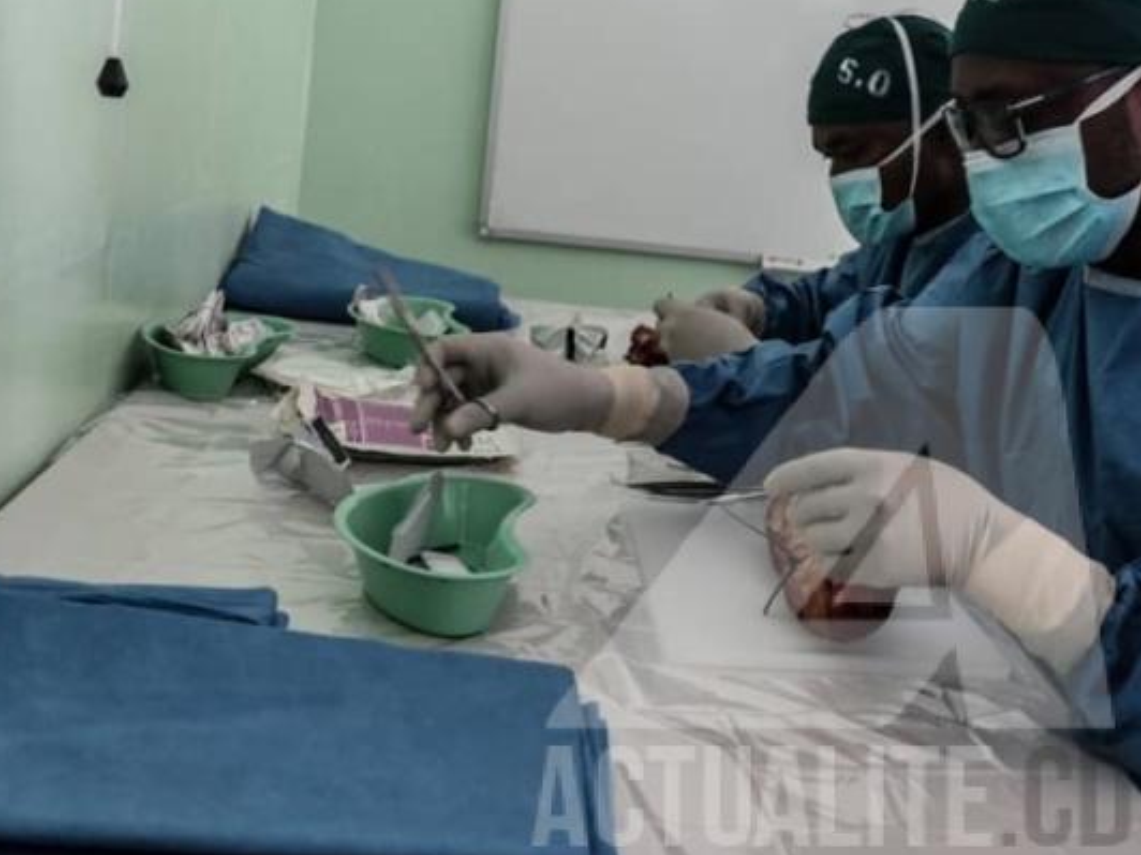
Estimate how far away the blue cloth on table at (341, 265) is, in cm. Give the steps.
Opposite edges: (239, 239), (512, 327)
Physical size: about 37.9 cm
Apparent size = sqrt((512 - 239)^2 + (327 - 239)^2) = 287 px
Focal length: about 1520 px
Depth = focal length * physical size / apparent size = 1520 * 37.9 / 287 = 200.7 cm
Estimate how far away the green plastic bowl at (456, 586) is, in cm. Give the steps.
Opposite edges: (336, 508), (530, 508)
Physical size: about 13.7 cm
Apparent size = 530 - 336 = 194 px
Depth = focal length * physical size / apparent size = 1520 * 13.7 / 194 = 107.3 cm
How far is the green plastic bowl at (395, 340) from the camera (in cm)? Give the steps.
Opposite edges: (353, 323), (467, 330)
Physical size: about 13.0 cm
Apparent size = sqrt((467 - 353)^2 + (330 - 323)^2) = 114 px
Depth = focal length * physical size / apparent size = 1520 * 13.0 / 114 = 173.3 cm
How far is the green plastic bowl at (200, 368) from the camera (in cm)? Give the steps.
Opposite edges: (136, 341), (289, 328)
Physical size: about 15.4 cm
Apparent size = sqrt((289 - 136)^2 + (341 - 328)^2) = 154 px
Depth = focal length * physical size / apparent size = 1520 * 15.4 / 154 = 152.0 cm
